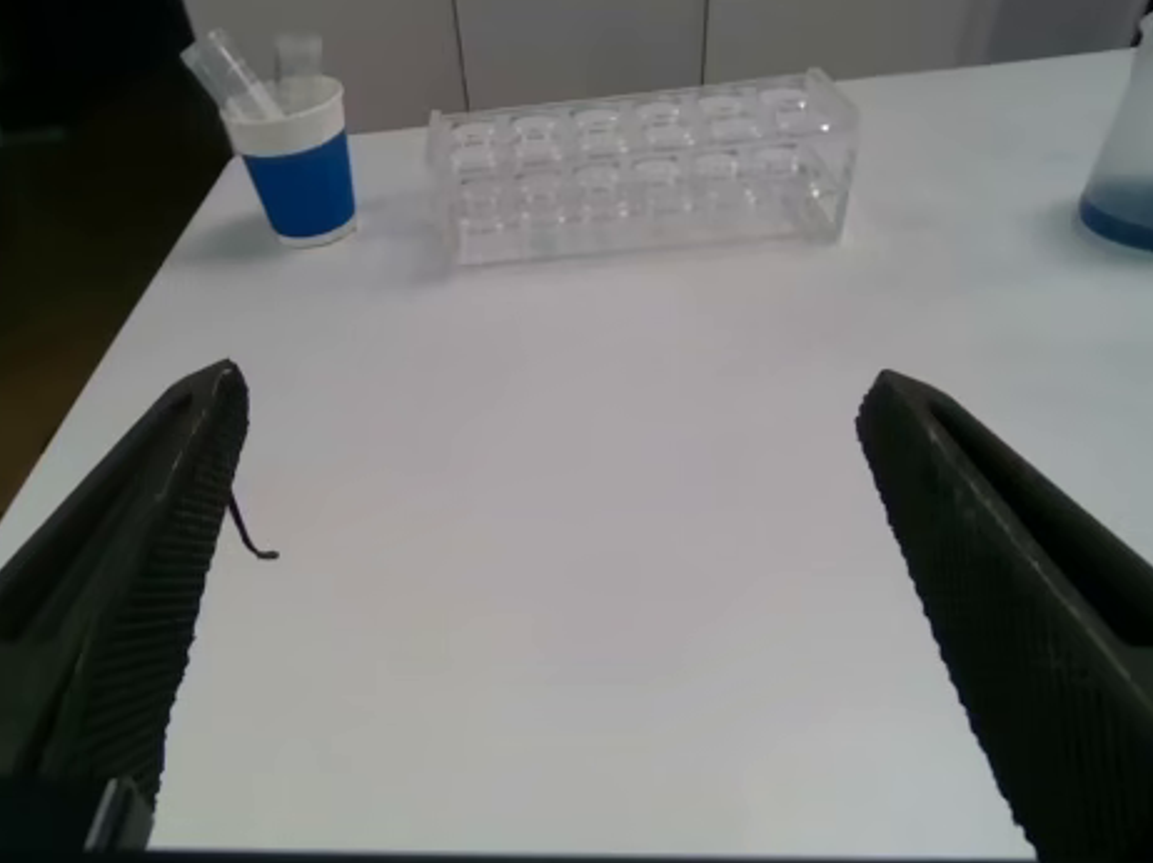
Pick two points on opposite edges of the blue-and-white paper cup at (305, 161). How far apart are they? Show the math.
Physical size ≈ 8.4 cm
Opposite edges: (287, 116), (335, 237)
Apparent size = sqrt((335 - 287)^2 + (237 - 116)^2) = 130 px
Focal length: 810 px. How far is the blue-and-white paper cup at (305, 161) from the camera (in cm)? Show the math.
Distance from the camera = focal length * physical size / apparent size = 810 * 8.4 / 130 = 52.3 cm
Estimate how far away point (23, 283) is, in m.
2.246
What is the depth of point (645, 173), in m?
0.458
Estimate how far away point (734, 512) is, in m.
0.329
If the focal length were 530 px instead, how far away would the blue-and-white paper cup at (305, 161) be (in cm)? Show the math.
Distance from the camera = focal length * physical size / apparent size = 530 * 8.4 / 130 = 34.2 cm
